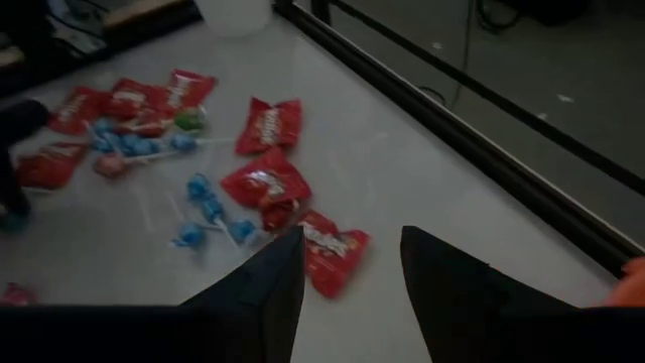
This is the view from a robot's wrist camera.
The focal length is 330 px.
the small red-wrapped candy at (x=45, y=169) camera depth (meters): 0.382
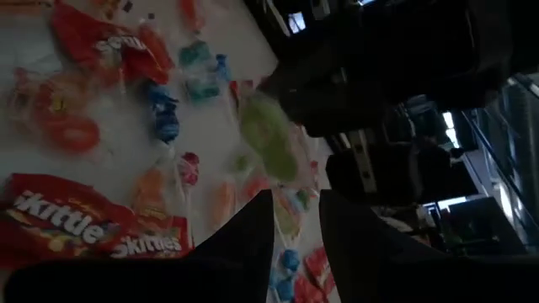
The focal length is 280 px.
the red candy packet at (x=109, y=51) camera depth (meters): 0.198
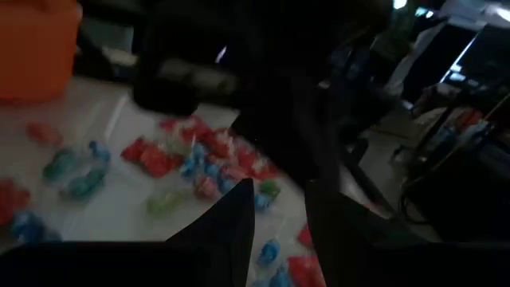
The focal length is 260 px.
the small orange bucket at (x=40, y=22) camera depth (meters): 0.320
